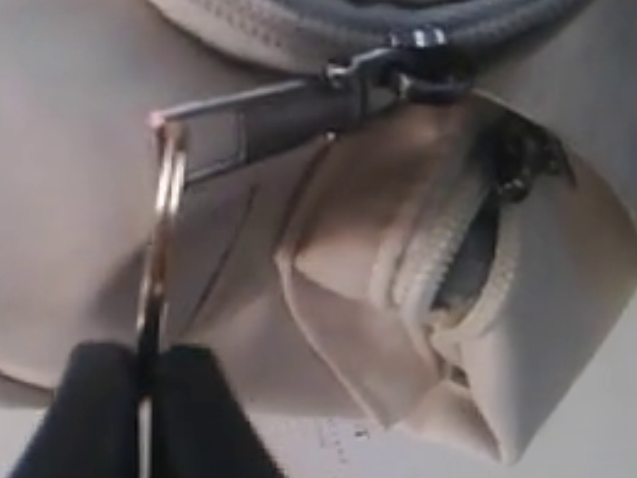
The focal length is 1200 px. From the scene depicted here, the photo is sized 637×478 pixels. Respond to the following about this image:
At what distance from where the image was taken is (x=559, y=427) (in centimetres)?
32.0

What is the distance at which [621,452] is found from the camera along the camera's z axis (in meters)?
0.320

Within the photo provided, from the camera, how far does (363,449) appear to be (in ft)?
1.045

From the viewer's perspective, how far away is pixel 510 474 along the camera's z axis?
1.048 feet

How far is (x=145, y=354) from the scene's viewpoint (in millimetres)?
115

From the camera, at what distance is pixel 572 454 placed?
320 millimetres

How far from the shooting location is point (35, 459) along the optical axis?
90mm

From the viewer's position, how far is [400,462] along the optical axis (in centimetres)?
31.9

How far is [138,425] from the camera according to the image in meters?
0.099
